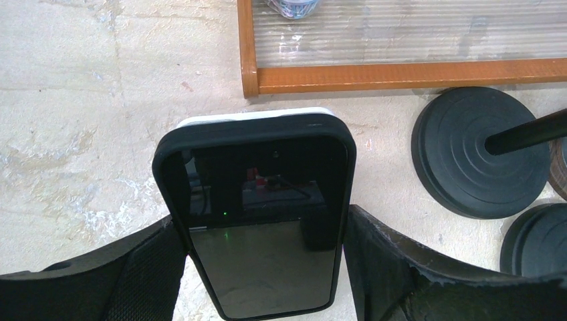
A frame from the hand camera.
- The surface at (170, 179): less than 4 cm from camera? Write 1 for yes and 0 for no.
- 0
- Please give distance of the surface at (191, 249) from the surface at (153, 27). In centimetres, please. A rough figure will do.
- roughly 20 cm
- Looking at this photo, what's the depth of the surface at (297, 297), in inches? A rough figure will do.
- roughly 7 in
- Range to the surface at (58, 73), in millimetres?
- roughly 230 mm
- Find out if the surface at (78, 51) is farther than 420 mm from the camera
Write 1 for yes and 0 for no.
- 0
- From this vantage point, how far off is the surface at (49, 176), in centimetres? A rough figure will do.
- roughly 21 cm
